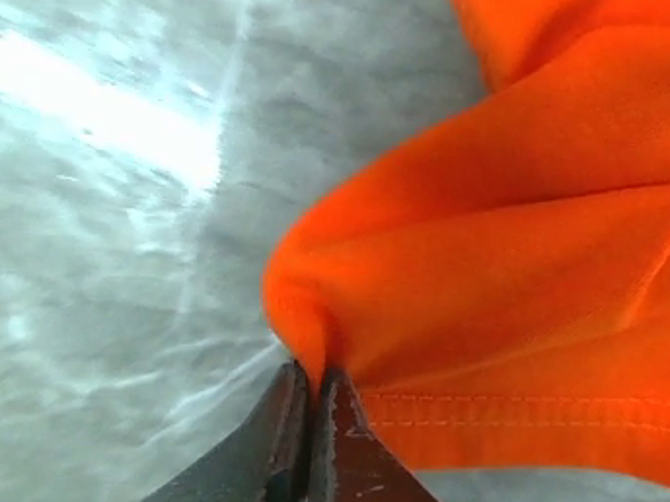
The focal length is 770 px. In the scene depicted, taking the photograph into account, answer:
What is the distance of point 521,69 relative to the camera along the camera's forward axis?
139 mm

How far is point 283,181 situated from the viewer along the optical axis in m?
0.148

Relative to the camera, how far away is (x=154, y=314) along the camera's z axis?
15.7 centimetres

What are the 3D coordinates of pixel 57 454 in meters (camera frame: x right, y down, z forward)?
(-0.062, 0.045, 0.168)

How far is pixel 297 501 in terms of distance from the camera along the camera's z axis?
3.29 inches

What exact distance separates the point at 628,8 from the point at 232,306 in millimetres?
93

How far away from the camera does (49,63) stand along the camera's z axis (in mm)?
140

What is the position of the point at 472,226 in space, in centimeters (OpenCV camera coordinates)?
(2.6, -0.5, 14.5)

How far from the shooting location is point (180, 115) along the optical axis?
144 millimetres

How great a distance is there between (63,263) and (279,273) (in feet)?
0.142

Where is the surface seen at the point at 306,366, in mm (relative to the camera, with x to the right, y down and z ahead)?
(-6, 24, 154)

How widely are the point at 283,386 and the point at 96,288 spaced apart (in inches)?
1.93

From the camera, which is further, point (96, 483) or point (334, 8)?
point (96, 483)

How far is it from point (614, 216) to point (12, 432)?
0.134m

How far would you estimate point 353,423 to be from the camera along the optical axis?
11.1 cm

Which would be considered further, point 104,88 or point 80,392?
point 80,392

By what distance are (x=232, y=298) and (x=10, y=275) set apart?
0.045 m

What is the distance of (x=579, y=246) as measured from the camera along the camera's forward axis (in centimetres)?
14.5

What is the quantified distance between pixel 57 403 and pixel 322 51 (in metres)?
0.093

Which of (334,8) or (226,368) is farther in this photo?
(226,368)

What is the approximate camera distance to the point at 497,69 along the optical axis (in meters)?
0.139
